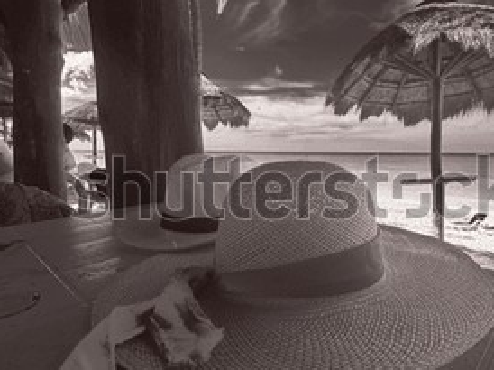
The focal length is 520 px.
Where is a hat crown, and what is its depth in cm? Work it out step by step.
Pixel: (292, 215)
Edge pixels: (219, 235), (370, 195)
Span in pixels = sqrt((370 - 219)^2 + (235 - 195)^2) = 156 px
Real span ≈ 16.3 cm
Depth = focal length * real span / span in pixels = 520 * 16.3 / 156 = 54.3 cm
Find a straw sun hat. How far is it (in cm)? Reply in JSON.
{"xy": [314, 295], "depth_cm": 51.5}
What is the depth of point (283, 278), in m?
0.514
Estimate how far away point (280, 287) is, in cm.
51.4
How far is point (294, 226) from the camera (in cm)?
52.9
